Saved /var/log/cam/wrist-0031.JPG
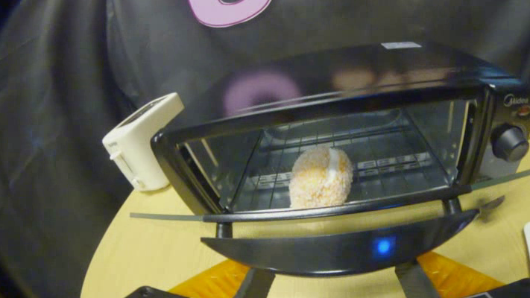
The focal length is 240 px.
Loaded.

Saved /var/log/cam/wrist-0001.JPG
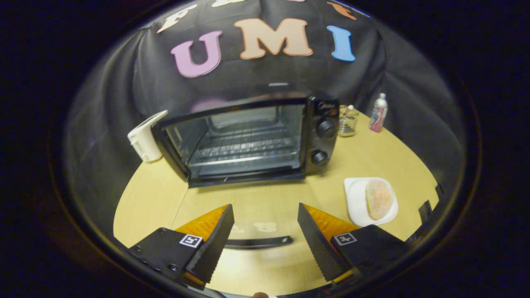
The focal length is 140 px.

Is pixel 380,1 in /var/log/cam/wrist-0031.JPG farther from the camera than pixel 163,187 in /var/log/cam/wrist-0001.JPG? yes
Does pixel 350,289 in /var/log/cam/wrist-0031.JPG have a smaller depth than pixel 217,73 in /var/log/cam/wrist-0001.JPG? yes
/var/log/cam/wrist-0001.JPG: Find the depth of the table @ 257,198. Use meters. 0.261 meters
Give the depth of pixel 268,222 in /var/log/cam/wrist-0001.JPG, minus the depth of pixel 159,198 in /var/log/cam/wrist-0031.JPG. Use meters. -0.246 meters
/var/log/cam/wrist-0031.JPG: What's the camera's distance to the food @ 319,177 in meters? 0.199 meters
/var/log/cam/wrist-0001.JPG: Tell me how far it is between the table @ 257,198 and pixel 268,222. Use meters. 0.063 meters
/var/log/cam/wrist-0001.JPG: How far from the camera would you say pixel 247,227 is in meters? 0.205 meters
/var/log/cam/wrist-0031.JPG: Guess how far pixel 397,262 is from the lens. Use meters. 0.077 meters
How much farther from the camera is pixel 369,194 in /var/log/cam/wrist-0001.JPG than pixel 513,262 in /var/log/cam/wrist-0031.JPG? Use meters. 0.095 meters
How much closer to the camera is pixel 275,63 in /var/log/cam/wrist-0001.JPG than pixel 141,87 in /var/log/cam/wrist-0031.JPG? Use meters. 0.278 meters
